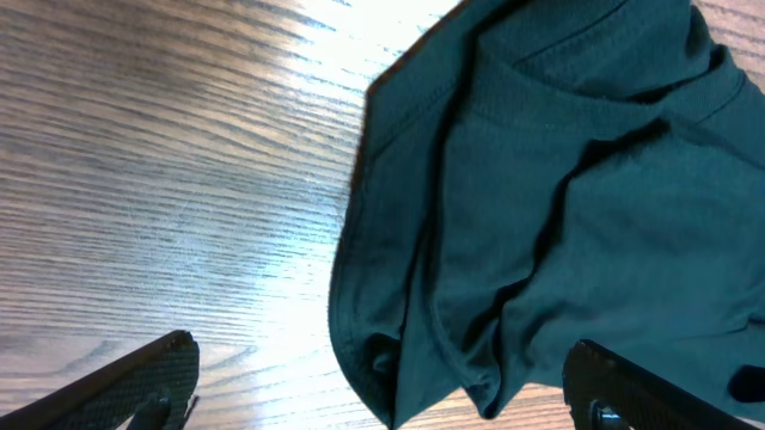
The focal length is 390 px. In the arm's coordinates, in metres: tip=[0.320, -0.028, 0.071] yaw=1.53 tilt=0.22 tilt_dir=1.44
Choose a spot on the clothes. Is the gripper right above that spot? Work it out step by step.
Clothes: pixel (562, 204)
Where the gripper would land: (339, 208)
Error right in the picture: about 0.101 m
Error up in the picture: about -0.002 m
Picture right, in the arm's axes = (cos(yaw), sin(yaw)) = (cos(1.53), sin(1.53)) = (0.041, 0.999)
Picture up, in the arm's axes = (-sin(yaw), cos(yaw)) = (-0.999, 0.041)
Move = error right * picture right + error up * picture up = 0.101 * (0.041, 0.999) + (-0.002) * (-0.999, 0.041) = (0.006, 0.101) m
Target = tip + move = (0.320, -0.028) + (0.006, 0.101) = (0.326, 0.073) m
Distance to move = sqrt(0.006^2 + 0.101^2) = 0.101 m
Lined up (within 0.02 m)? 0.101 >= 0.02, so no
